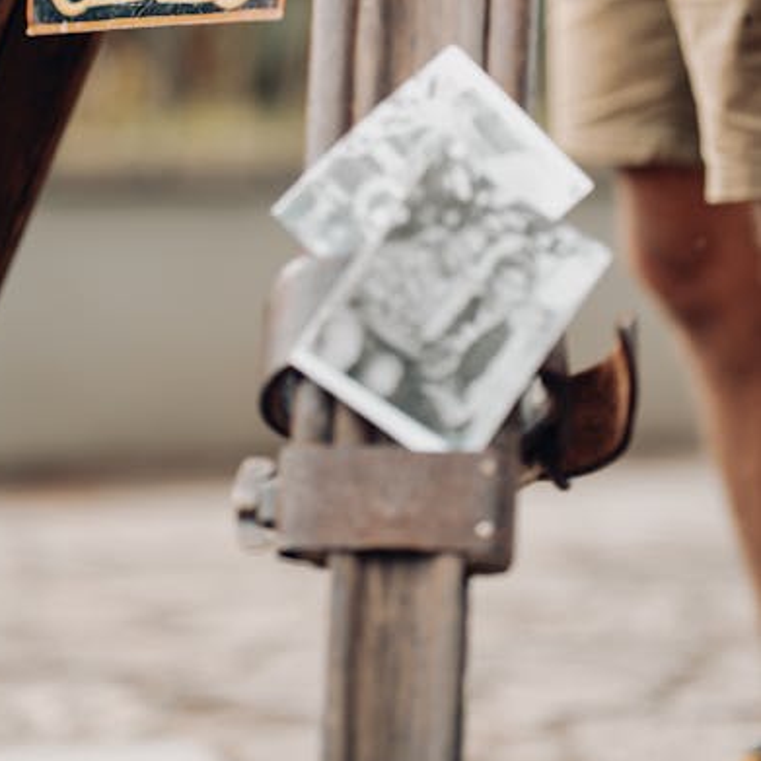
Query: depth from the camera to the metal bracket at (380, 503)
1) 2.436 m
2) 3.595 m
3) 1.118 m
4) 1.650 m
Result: 4) 1.650 m
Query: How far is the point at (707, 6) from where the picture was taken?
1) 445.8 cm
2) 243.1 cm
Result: 2) 243.1 cm
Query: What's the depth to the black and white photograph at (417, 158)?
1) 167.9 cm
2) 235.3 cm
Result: 1) 167.9 cm
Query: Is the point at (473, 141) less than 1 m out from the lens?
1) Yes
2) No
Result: 2) No
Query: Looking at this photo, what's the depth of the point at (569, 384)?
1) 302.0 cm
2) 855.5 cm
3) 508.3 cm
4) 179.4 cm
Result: 4) 179.4 cm
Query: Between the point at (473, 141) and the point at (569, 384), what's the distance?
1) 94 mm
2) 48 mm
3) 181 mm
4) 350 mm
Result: 3) 181 mm
